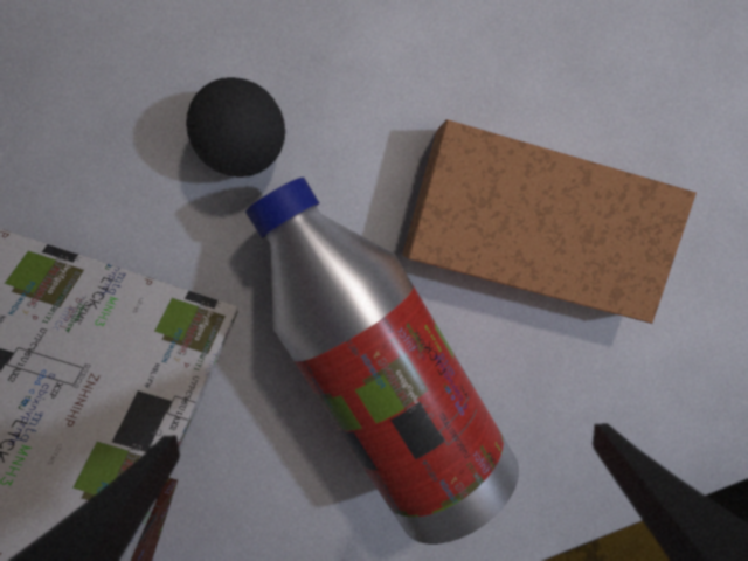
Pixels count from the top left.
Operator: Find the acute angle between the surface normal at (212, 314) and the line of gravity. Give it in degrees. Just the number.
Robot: 34
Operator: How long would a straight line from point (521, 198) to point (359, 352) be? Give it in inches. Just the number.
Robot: 4.1
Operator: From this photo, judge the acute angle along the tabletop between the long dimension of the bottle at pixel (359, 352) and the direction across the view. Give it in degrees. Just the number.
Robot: 59
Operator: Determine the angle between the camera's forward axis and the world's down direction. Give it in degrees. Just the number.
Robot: 7
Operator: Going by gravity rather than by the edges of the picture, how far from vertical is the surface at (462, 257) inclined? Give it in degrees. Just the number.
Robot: 90
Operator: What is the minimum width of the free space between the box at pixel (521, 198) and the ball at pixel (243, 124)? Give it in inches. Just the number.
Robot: 2.7
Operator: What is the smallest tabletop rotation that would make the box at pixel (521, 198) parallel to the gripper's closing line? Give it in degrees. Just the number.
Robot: 17
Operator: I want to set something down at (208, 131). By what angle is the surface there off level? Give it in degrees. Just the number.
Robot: 25
